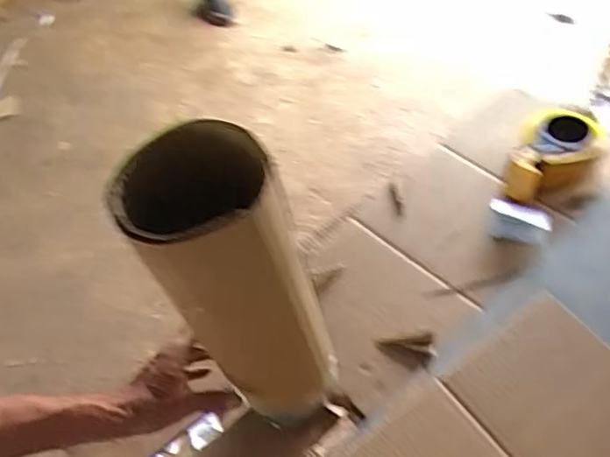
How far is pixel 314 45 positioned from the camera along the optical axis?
2480 millimetres

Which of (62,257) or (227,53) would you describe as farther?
(227,53)

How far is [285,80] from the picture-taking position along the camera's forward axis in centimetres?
236.3

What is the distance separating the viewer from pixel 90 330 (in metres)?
1.715

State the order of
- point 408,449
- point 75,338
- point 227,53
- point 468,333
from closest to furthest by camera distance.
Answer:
point 408,449 < point 468,333 < point 75,338 < point 227,53

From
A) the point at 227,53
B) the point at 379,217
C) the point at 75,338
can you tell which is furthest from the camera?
the point at 227,53

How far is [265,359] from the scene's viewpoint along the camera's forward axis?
58.7 centimetres

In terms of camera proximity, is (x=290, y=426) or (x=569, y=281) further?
(x=569, y=281)

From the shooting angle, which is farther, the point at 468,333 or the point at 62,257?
the point at 62,257

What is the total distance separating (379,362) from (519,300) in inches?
7.82

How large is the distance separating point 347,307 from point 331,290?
36 mm

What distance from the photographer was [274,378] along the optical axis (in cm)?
61.6

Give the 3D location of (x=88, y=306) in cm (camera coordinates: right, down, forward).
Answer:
(-63.7, 23.1, 178.5)

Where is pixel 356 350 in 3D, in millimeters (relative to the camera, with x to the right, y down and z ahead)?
(66, 158, 784)

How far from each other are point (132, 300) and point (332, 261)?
1.061 m

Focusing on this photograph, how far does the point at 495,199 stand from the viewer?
0.880m

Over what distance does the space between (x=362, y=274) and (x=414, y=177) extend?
0.176 m

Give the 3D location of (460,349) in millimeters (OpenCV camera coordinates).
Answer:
(195, 152, 761)

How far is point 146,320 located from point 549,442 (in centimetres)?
125.3

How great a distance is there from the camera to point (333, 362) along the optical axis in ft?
2.289

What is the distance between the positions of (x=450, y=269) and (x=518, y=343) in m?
0.152

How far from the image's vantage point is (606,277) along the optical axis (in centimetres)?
80.6

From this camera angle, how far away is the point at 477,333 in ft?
2.523
